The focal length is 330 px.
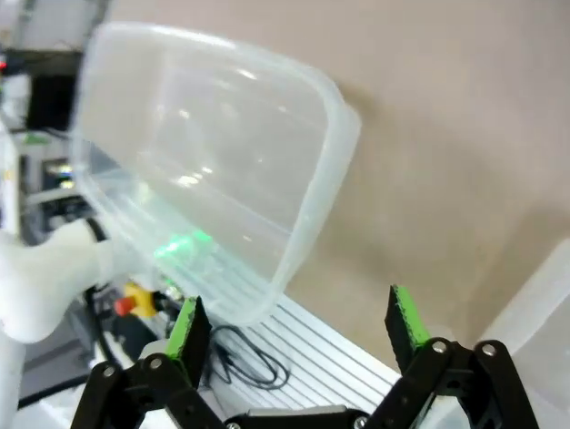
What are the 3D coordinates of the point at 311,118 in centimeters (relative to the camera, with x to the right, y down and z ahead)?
(2.4, -8.7, 29.3)

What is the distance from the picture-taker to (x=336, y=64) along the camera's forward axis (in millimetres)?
270

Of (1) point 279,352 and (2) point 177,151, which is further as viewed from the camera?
(1) point 279,352

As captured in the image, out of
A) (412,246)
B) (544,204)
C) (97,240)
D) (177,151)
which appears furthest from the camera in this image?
(97,240)

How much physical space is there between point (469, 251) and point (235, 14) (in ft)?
1.081

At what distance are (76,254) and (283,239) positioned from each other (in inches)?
12.83

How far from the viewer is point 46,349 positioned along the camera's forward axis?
7.694ft

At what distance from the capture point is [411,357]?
10.6cm

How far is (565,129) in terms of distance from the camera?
180 millimetres

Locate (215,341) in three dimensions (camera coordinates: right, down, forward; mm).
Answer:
(-144, 262, 644)

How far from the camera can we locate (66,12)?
170.1 cm

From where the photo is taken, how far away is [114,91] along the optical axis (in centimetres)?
45.2

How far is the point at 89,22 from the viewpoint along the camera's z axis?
1705mm

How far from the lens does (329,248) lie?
1.016 ft

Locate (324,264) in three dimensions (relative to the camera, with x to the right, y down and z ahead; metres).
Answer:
(0.038, 0.048, 0.316)

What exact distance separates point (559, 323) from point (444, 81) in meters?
0.230

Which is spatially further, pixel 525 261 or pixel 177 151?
pixel 177 151

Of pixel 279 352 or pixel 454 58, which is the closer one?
pixel 454 58

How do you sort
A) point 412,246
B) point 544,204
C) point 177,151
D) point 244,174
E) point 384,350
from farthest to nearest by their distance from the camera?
point 177,151 → point 244,174 → point 384,350 → point 412,246 → point 544,204

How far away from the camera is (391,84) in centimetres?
24.9

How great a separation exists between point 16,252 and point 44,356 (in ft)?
9.728

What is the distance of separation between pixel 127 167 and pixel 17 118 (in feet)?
3.640

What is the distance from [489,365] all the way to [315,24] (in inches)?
11.59
